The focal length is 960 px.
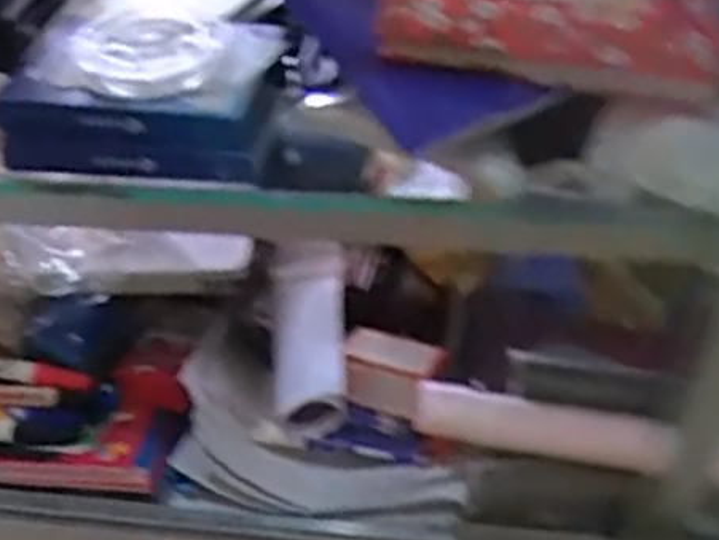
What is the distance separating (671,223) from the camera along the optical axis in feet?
1.517

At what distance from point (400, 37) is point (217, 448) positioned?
0.974 ft

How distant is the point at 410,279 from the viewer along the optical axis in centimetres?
73.7

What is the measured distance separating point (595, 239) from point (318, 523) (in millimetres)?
265

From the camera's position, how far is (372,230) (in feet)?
1.591

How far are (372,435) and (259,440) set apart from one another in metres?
0.075

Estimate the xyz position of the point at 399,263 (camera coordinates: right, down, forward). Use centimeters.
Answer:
(2.9, -0.4, 74.3)

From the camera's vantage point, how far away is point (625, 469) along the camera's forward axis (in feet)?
1.874

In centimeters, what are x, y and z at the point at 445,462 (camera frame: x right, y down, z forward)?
(5.5, 12.5, 61.8)

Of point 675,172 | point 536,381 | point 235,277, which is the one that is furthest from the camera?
point 235,277

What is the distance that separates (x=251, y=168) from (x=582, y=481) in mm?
273

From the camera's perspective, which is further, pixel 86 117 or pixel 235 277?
pixel 235 277

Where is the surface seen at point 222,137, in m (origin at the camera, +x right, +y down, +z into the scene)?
(-0.069, -0.066, 0.487)

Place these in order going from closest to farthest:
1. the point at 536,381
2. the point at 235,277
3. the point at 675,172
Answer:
the point at 675,172, the point at 536,381, the point at 235,277

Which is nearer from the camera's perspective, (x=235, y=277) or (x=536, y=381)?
(x=536, y=381)

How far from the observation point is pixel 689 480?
0.563 m

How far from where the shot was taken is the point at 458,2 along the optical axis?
0.483 metres

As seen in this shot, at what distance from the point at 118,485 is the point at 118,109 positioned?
266 mm

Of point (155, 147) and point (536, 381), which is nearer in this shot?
point (155, 147)

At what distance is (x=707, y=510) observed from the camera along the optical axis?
56.4 centimetres

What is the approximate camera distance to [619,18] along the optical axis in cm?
47.6

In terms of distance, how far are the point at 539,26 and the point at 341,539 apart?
0.331m

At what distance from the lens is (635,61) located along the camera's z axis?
1.525 ft
